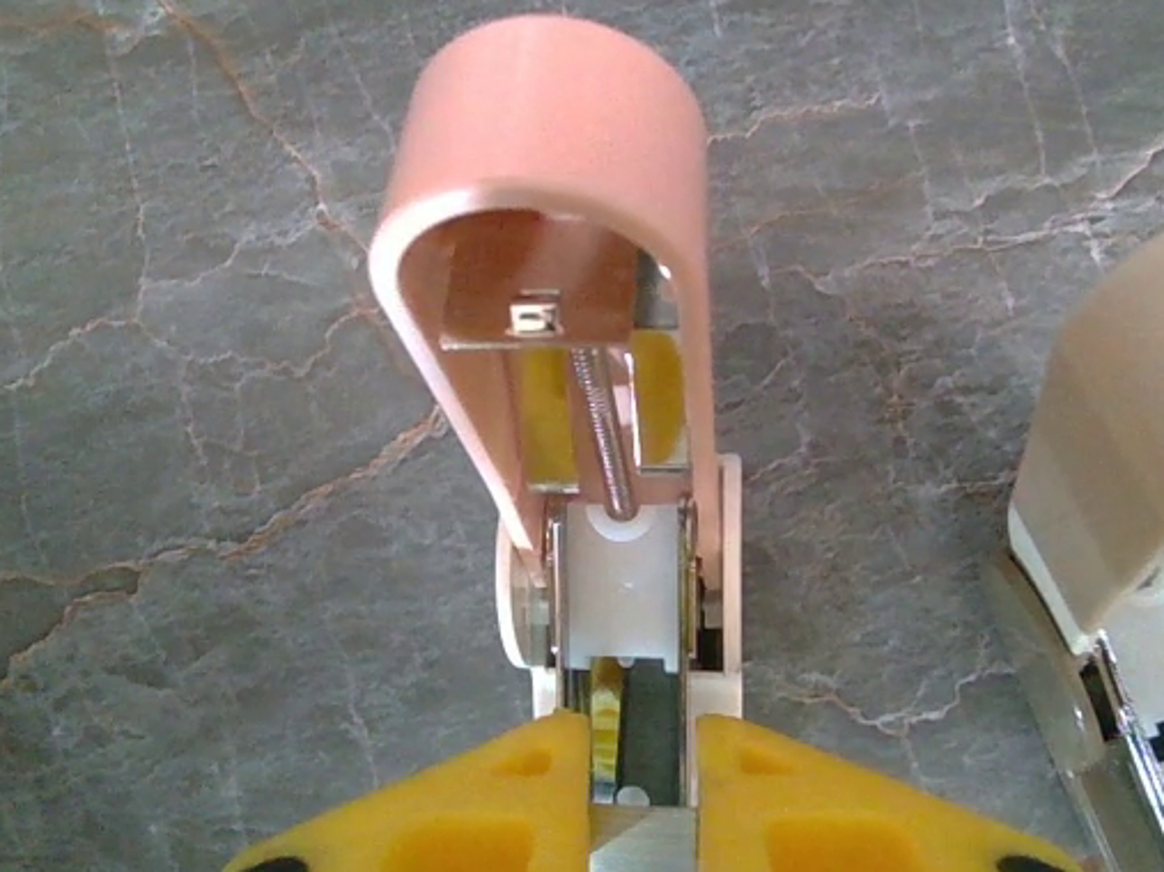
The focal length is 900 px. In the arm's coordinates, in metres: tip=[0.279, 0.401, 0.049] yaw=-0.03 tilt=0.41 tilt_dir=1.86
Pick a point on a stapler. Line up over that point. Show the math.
Stapler: pixel (561, 134)
Spot straight below the gripper: (663, 728)
Error right in the image ≈ -0.001 m
Error up in the image ≈ 0.055 m
Image right, in the arm's axes = (cos(yaw), sin(yaw)) = (cos(-0.03), sin(-0.03)) = (1.000, -0.030)
Image up, in the arm's axes = (-sin(yaw), cos(yaw)) = (0.030, 1.000)
Move = error right × image right + error up × image up = -0.001 × (1.000, -0.030) + 0.055 × (0.030, 1.000) = (0.001, 0.055) m
New position = tip + move = (0.279, 0.401) + (0.001, 0.055) = (0.280, 0.456) m
Length of the move = √(0.001² + 0.055²) = 0.055 m
Lined up to begin with (within 0.02 m)? 0.055 ≥ 0.02, so no
